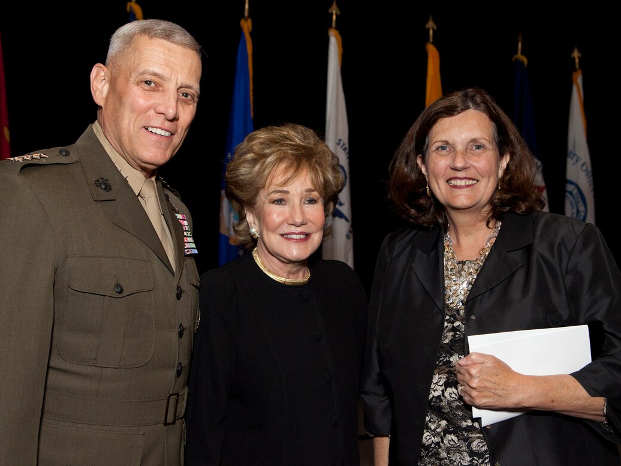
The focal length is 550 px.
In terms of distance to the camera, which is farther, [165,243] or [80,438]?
[165,243]

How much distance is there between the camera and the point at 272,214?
6.45ft

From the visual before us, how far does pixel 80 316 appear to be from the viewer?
54.5 inches

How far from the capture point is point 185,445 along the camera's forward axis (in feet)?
5.83

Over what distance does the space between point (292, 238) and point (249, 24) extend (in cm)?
318

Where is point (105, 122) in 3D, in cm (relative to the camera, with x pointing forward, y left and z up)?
(168, 62, 34)

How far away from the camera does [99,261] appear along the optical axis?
143 centimetres

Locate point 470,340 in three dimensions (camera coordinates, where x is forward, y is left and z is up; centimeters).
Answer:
(151, -44, -29)

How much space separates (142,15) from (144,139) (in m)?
2.89

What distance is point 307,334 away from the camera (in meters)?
1.93

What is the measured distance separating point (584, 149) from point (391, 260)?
4920 millimetres

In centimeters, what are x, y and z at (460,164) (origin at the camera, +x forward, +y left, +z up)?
(179, -48, 22)

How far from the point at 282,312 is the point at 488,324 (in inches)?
27.3

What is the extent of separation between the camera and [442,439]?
1.68 meters

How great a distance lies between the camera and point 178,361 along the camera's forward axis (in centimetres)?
161

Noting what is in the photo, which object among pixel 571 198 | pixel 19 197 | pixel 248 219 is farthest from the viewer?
pixel 571 198

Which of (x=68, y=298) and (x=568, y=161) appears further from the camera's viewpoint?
(x=568, y=161)

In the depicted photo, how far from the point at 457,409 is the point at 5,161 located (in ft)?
4.68

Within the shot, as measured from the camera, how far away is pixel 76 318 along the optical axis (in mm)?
1380

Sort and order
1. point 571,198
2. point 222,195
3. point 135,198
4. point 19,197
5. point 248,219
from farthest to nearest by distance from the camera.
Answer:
point 571,198 > point 222,195 > point 248,219 > point 135,198 > point 19,197

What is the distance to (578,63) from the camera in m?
6.32

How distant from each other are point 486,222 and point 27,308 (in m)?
1.38

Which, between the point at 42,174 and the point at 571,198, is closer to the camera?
the point at 42,174
